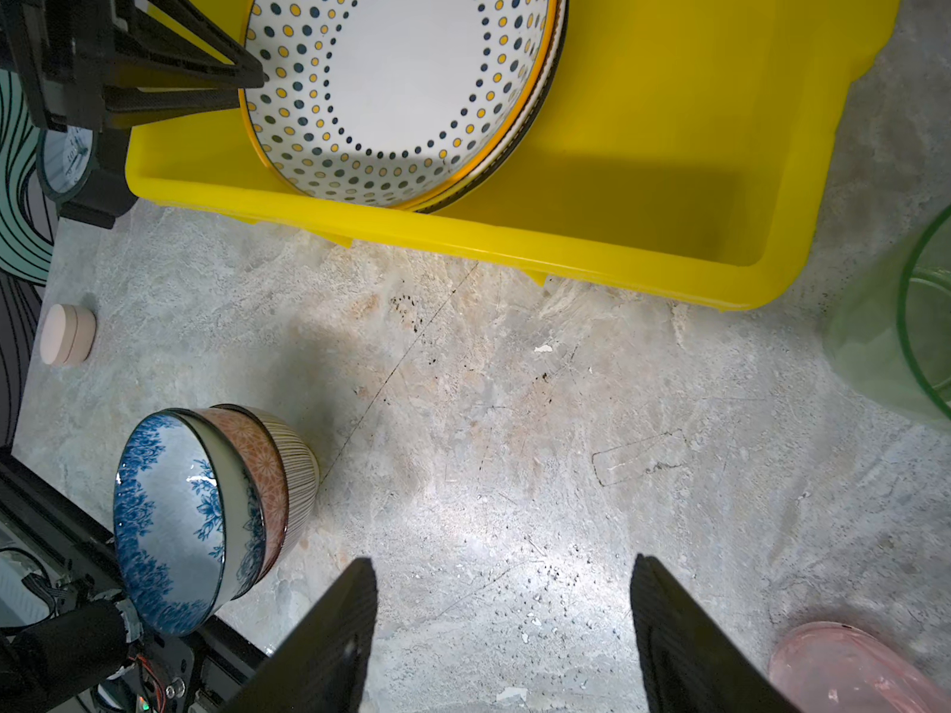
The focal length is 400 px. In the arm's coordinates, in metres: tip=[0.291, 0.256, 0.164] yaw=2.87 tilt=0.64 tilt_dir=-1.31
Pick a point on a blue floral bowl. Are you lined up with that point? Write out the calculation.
Blue floral bowl: pixel (186, 503)
Spot straight below the gripper: (590, 460)
Offset right in the picture ≈ -0.270 m
Offset up in the picture ≈ -0.035 m
Picture right, in the arm's axes = (cos(yaw), sin(yaw)) = (cos(2.87), sin(2.87)) = (-0.963, 0.268)
Picture up, in the arm's axes = (-sin(yaw), cos(yaw)) = (-0.268, -0.963)
Move = offset right * picture right + offset up * picture up = -0.270 * (-0.963, 0.268) + (-0.035) * (-0.268, -0.963) = (0.269, -0.039) m
Target = tip + move = (0.291, 0.256) + (0.269, -0.039) = (0.560, 0.217) m
Distance to move = sqrt(0.269^2 + (-0.039)^2) = 0.272 m
Lined up (within 0.02 m)? 0.272 >= 0.02, so no
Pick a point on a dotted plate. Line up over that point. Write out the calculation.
Dotted plate: pixel (392, 97)
Spot straight below the gripper: (590, 460)
Offset right in the picture ≈ -0.115 m
Offset up in the picture ≈ 0.214 m
Picture right, in the arm's axes = (cos(yaw), sin(yaw)) = (cos(2.87), sin(2.87)) = (-0.963, 0.268)
Picture up, in the arm's axes = (-sin(yaw), cos(yaw)) = (-0.268, -0.963)
Move = offset right * picture right + offset up * picture up = -0.115 * (-0.963, 0.268) + 0.214 * (-0.268, -0.963) = (0.053, -0.237) m
Target = tip + move = (0.291, 0.256) + (0.053, -0.237) = (0.344, 0.019) m
Distance to move = sqrt(0.053^2 + (-0.237)^2) = 0.243 m
Lined up before the move (within 0.02 m)? 0.243 >= 0.02, so no
